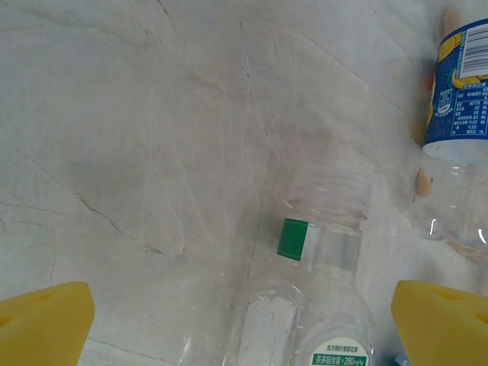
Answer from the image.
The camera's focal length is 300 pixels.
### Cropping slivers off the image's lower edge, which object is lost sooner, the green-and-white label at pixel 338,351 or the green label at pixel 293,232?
the green-and-white label

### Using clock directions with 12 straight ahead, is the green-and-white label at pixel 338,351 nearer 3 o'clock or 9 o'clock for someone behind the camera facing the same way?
3 o'clock

